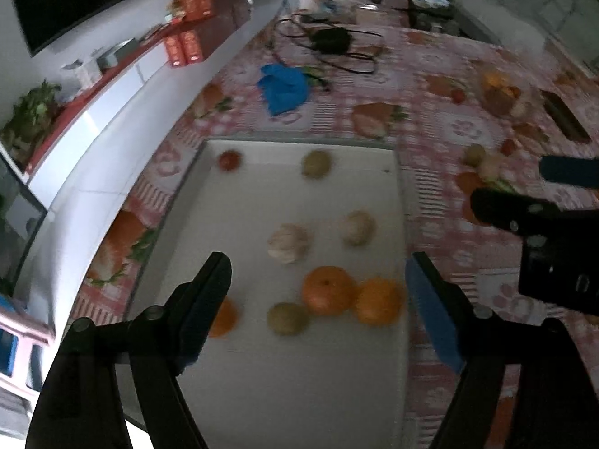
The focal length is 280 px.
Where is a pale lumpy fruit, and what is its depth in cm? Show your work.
Pixel: (358, 227)
Opposite edges: (340, 228), (376, 228)
Apparent size = 376 - 340 = 36 px
Physical size: about 3.1 cm
Distance = focal length * physical size / apparent size = 280 * 3.1 / 36 = 24.1 cm
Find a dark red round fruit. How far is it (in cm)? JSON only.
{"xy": [230, 159], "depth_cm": 29.3}
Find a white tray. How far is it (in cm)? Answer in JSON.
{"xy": [323, 394], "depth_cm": 15.3}
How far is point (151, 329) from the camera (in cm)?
6.0
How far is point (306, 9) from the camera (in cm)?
101.6
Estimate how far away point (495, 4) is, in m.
1.604
